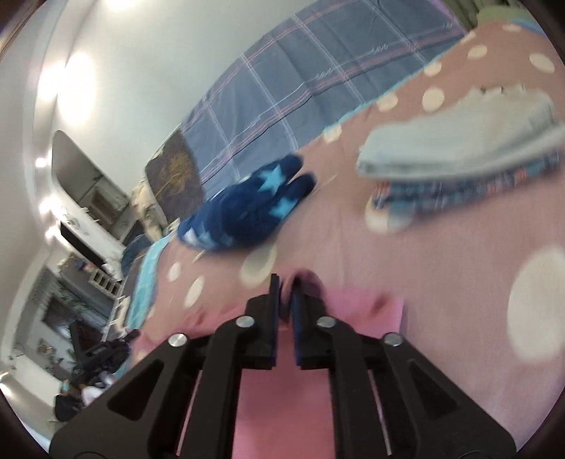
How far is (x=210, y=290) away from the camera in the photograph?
14.45 inches

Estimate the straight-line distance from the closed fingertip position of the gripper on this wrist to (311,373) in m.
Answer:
0.093

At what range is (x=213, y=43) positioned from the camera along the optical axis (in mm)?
793

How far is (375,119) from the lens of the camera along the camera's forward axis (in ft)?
1.623

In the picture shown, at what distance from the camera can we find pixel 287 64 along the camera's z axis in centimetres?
70.8

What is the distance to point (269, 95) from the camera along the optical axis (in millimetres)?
785

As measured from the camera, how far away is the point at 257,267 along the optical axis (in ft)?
1.019

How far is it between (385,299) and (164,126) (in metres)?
1.451

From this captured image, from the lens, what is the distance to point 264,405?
151 mm

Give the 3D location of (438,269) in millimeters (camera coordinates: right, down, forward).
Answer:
(119, 35, 133)

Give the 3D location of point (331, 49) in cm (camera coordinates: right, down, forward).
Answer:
(18.5, -67.1, 62.1)

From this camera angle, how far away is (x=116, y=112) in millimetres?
1061

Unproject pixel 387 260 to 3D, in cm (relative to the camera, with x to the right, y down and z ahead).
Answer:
(9.2, 3.2, 17.5)

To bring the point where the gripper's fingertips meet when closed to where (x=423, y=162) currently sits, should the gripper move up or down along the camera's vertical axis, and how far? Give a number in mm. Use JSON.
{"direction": "up", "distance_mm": 87}

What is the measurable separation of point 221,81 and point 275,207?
0.896 meters

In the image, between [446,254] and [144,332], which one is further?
[144,332]

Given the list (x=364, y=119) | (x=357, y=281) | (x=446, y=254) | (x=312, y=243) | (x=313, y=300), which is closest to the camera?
(x=313, y=300)

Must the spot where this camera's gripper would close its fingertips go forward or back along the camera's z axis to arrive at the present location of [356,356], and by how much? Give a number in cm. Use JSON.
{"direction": "back", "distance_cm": 7.0}

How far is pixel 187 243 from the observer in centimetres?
50.0

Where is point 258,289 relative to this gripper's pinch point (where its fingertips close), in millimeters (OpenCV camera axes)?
(-34, 50, 149)

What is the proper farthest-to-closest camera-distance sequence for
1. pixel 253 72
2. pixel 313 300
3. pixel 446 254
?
pixel 253 72 > pixel 446 254 > pixel 313 300

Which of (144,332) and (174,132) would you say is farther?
(174,132)

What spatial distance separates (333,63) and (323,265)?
30.76 inches

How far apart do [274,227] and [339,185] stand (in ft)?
0.383

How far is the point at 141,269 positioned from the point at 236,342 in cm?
97.1

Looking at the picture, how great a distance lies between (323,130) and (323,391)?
0.704m

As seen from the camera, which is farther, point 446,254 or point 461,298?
point 446,254
